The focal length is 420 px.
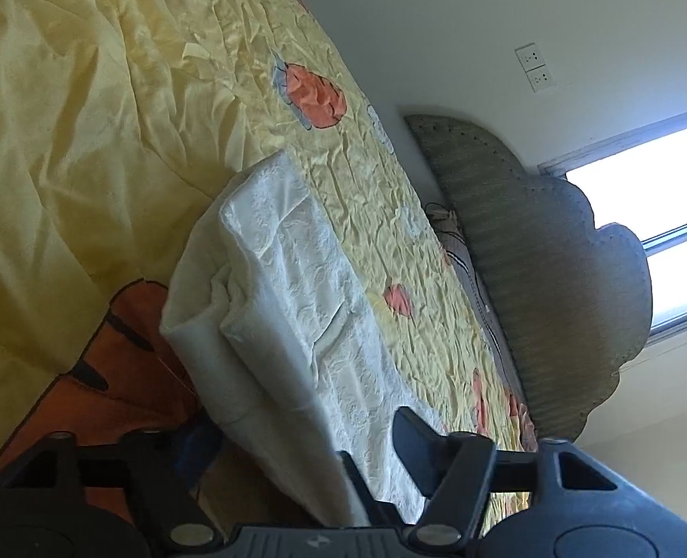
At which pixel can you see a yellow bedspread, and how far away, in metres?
(11, 134), 0.107 metres

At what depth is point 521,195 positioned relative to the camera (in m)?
1.490

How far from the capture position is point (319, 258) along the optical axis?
0.254 m

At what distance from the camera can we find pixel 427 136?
1.444 metres

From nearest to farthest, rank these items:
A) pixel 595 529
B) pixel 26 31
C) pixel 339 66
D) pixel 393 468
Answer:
pixel 595 529 → pixel 26 31 → pixel 393 468 → pixel 339 66

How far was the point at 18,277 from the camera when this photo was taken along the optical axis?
101 mm

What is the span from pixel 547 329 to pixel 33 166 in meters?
1.972

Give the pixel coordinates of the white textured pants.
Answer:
(288, 296)

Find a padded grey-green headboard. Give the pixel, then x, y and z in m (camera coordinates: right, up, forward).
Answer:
[547, 287], at (0.879, -0.024, 1.661)

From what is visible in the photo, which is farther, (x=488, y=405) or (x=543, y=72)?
(x=543, y=72)

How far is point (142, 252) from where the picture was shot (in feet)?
0.538

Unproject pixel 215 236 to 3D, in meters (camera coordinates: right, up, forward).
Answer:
(-0.048, 0.017, 0.154)

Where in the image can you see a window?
[682,218]

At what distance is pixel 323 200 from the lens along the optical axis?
0.377 metres

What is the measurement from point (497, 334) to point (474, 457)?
1706mm

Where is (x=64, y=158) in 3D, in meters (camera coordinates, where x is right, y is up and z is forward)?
(-0.110, 0.051, 0.137)

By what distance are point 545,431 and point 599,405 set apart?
364 millimetres

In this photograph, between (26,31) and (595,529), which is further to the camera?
(26,31)

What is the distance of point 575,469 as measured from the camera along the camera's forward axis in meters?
0.077

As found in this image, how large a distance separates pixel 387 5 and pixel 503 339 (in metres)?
1.459

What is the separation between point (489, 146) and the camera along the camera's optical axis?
1422 millimetres
